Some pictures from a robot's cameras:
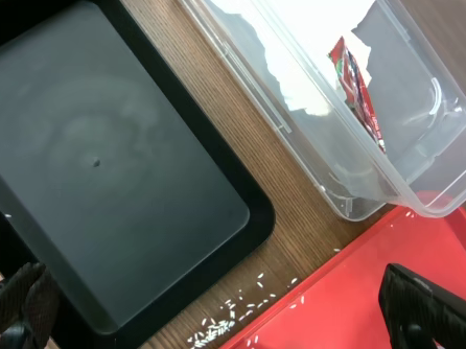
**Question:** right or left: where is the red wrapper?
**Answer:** Right.

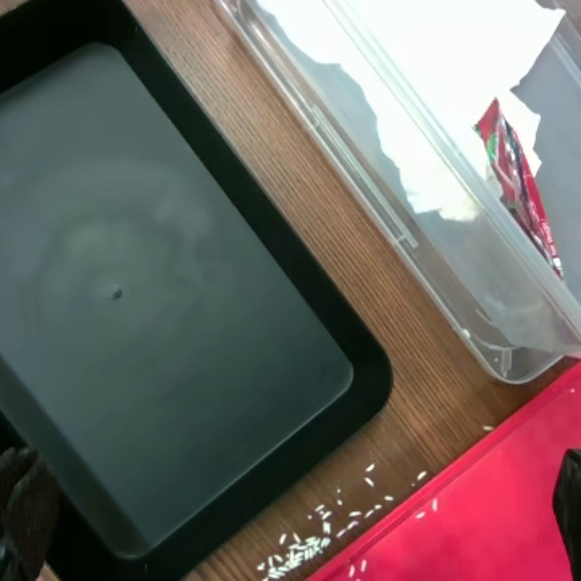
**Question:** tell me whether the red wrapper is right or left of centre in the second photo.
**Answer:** Right.

